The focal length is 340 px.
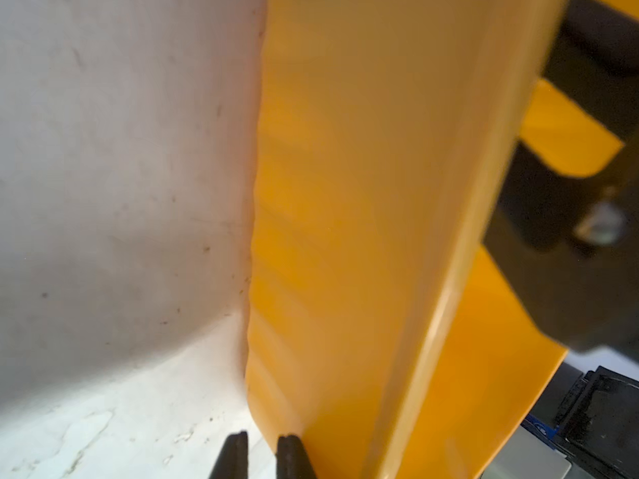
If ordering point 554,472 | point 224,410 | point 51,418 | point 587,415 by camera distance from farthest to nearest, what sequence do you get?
point 554,472
point 587,415
point 224,410
point 51,418

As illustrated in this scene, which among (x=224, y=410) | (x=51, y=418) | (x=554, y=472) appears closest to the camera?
(x=51, y=418)

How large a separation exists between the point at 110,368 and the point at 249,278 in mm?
48

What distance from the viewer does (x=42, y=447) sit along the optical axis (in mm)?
82

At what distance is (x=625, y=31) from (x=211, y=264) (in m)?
0.108

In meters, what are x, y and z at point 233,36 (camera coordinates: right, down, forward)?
(-0.021, -0.044, 0.081)

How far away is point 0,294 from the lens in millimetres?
64

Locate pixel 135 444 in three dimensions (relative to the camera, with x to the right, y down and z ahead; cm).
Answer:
(-6.2, 6.4, 10.3)

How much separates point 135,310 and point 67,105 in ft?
0.164

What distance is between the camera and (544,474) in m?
0.655

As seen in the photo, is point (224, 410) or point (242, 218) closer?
point (242, 218)

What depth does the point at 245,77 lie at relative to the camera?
0.087 metres

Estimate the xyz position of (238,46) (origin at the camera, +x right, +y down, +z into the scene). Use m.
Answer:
(-0.020, -0.043, 0.083)

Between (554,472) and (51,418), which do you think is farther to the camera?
(554,472)

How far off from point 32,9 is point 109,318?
64 mm

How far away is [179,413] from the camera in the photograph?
0.112 m

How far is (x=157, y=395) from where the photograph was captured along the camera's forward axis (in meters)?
0.103

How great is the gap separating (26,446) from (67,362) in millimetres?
26

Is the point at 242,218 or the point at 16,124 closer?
the point at 16,124

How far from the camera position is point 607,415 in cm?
32.9

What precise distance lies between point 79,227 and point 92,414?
0.055 m

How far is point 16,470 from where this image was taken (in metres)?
0.078

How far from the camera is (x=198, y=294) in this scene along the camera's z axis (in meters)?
0.100
